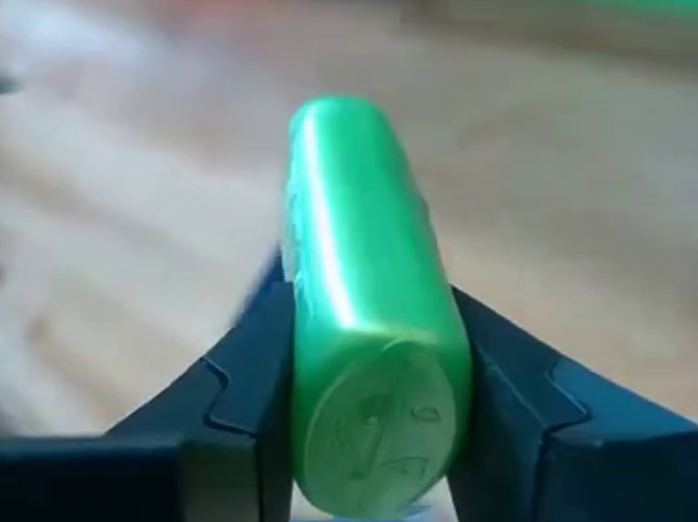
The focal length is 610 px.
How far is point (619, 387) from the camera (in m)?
0.068
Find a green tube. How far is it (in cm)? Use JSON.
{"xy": [382, 348], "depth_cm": 7.4}
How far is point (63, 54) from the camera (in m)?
0.399
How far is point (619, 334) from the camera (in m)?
0.202
